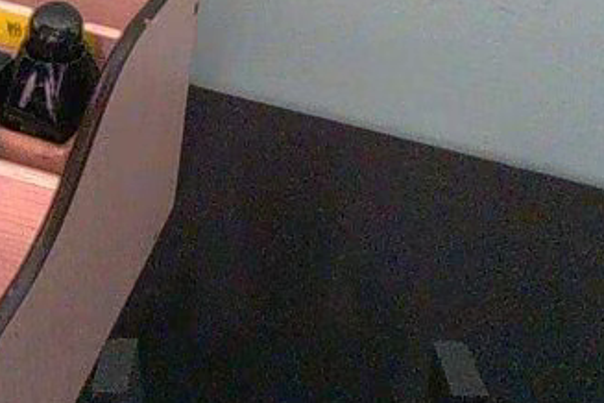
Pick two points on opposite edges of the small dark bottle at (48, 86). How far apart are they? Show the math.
Actual span ≈ 4.2 cm
Edge pixels: (30, 134), (78, 12)
Span in the image = sqrt((78 - 30)^2 + (134 - 12)^2) = 131 px
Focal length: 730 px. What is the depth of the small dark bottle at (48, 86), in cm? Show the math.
Distance from the camera = focal length * actual span / span in the image = 730 * 4.2 / 131 = 23.4 cm
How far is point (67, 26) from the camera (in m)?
0.225
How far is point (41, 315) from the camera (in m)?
0.211
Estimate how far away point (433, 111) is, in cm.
45.2
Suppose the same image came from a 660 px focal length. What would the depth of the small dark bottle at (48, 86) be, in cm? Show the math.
Distance from the camera = focal length * actual span / span in the image = 660 * 4.2 / 131 = 21.2 cm
